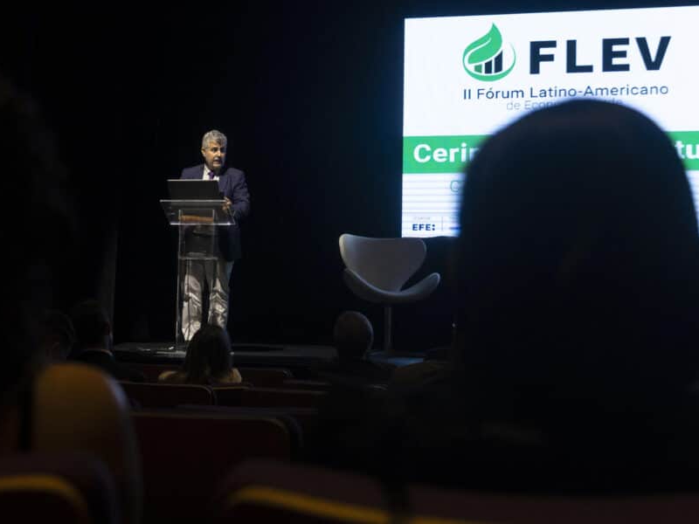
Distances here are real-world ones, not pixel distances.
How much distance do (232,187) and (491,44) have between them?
7.43 ft

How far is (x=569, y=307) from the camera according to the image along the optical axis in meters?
0.69

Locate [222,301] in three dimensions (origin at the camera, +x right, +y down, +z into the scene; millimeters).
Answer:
(-889, 278, 5740)

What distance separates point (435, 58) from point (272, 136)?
1669 mm

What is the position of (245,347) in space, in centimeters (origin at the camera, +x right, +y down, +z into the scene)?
(-82, 67, 646)

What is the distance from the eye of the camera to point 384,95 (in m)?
6.93

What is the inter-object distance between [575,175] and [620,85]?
225 inches

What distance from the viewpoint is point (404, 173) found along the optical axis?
20.9 feet

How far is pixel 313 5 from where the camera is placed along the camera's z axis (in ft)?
23.2

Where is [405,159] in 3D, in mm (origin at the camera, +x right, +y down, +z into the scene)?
(441, -803, 6377)

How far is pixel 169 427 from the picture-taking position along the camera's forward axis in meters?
1.50

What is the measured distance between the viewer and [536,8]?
254 inches

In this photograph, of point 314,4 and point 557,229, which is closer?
point 557,229

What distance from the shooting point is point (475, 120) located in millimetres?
6212

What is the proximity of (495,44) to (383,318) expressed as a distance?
94.0 inches

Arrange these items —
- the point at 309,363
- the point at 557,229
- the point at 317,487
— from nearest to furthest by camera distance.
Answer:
the point at 317,487
the point at 557,229
the point at 309,363

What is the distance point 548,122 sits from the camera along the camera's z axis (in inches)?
28.4

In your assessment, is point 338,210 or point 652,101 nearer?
point 652,101

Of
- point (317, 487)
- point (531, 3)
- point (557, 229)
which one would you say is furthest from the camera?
point (531, 3)

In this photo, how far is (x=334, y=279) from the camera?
706cm

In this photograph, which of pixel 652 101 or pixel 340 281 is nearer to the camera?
pixel 652 101

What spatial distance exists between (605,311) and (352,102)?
6.49m

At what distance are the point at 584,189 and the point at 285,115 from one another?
6.64 metres
